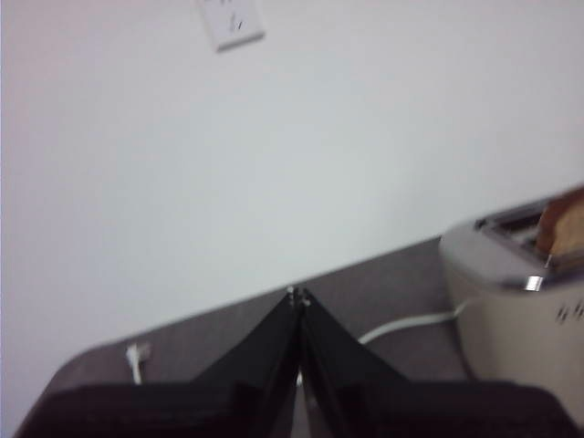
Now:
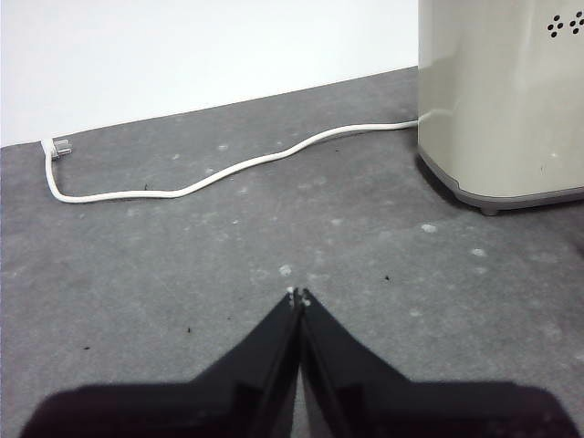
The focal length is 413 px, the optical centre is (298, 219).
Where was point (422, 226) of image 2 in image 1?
out of view
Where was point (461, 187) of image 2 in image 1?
hidden
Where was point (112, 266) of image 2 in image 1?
out of view
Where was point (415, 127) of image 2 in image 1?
[453, 320]
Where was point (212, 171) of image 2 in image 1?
hidden
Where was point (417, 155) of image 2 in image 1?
[462, 359]
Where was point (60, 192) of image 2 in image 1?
hidden
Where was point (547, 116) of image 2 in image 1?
[570, 375]
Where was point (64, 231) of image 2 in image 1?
out of view
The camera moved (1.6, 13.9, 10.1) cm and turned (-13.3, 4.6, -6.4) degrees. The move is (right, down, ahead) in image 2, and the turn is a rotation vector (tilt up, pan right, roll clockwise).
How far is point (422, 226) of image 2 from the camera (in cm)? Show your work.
Same point in image 1: out of view, so can't triangulate
Depth by eye ≈ 34.8 cm
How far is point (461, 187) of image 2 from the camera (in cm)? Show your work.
Same point in image 1: hidden, so can't triangulate
Depth by eye ≈ 34.1 cm
